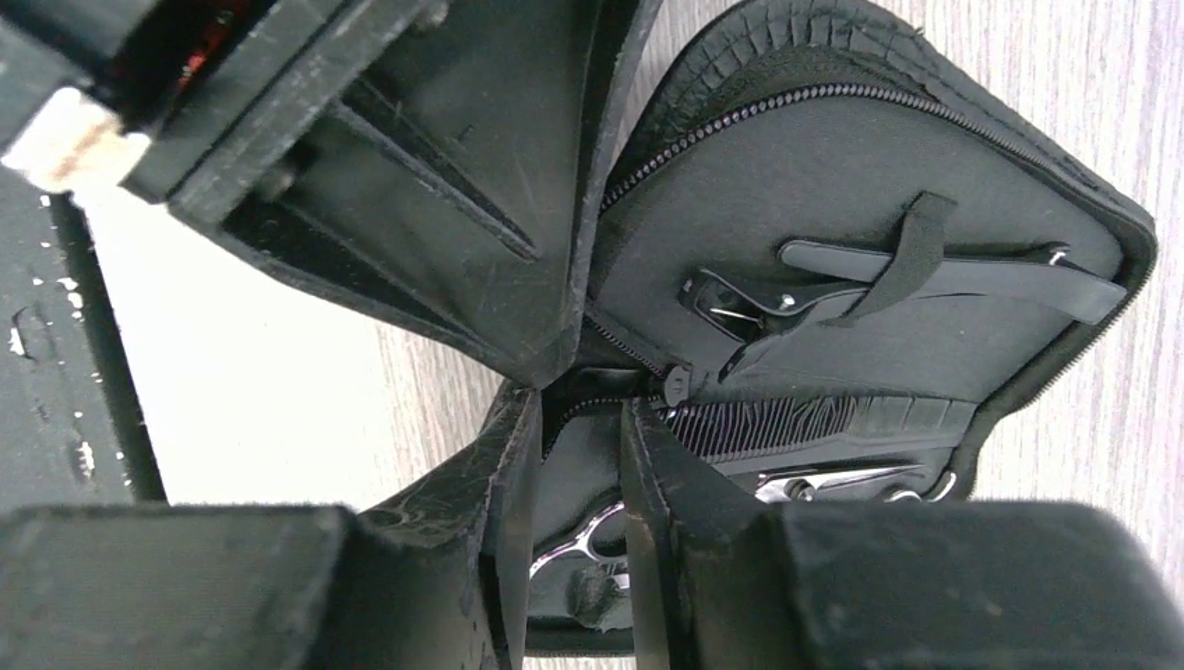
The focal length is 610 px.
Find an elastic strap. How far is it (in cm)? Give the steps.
Pixel: (913, 240)
Edge pixels: (875, 311), (947, 198)
Apparent span = sqrt((947 - 875)^2 + (311 - 198)^2) = 134 px
Physical span ≈ 3.6 cm
Distance from the camera = focal length * physical span / apparent span = 610 * 3.6 / 134 = 16.4 cm
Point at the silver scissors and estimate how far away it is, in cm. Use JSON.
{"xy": [594, 542], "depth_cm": 19.0}
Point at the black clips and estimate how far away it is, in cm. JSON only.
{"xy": [740, 296], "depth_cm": 15.6}
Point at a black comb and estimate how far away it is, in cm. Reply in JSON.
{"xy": [824, 422], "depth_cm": 21.4}
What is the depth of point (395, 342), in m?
0.197
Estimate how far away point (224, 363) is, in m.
0.187
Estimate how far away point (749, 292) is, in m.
0.154
